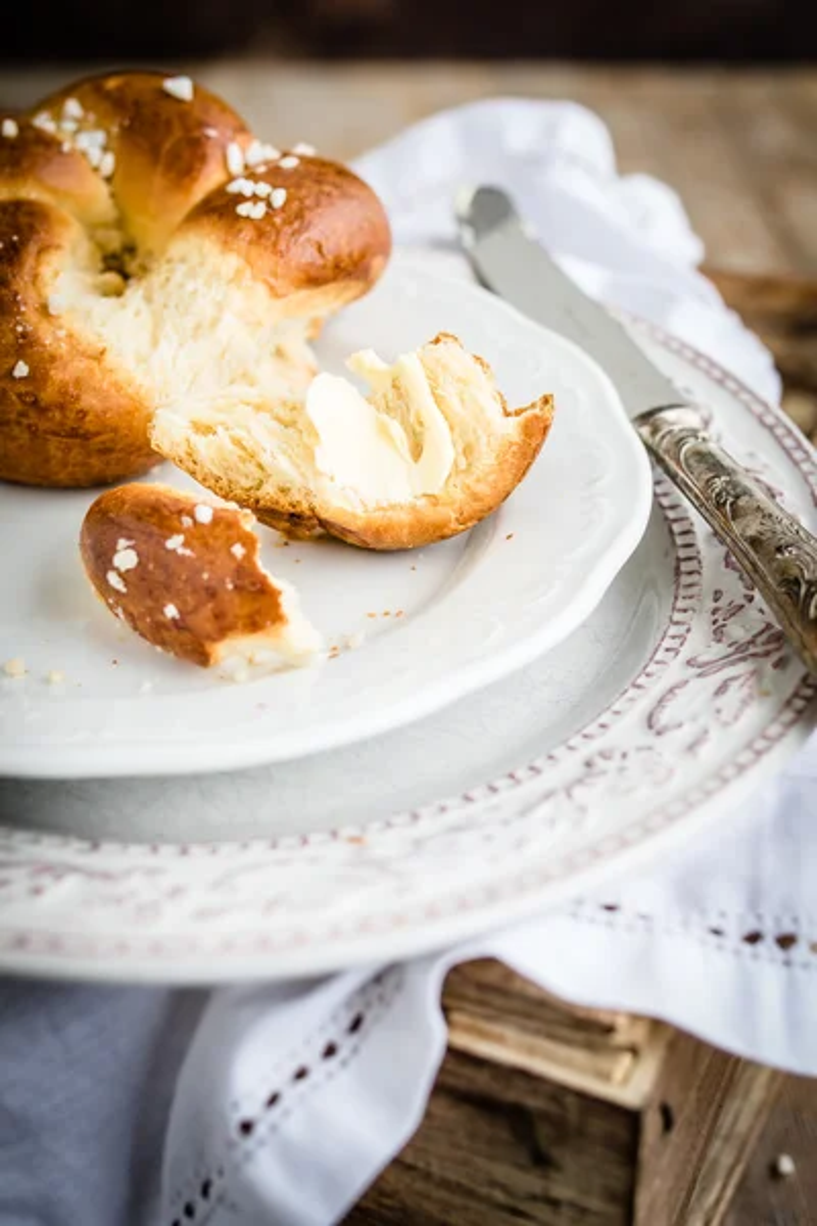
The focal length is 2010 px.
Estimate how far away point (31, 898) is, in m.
0.30
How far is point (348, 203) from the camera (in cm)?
41.8
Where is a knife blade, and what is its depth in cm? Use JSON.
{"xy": [554, 297], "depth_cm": 46.2}
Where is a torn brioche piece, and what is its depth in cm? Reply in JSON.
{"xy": [364, 448], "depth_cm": 37.2}
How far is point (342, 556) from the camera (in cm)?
37.4
